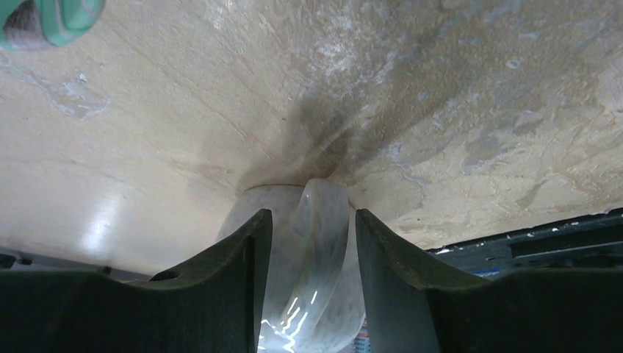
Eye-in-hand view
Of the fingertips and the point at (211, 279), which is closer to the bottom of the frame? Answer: The point at (211, 279)
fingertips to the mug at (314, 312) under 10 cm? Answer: Yes
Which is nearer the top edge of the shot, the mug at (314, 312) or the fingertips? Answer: The fingertips
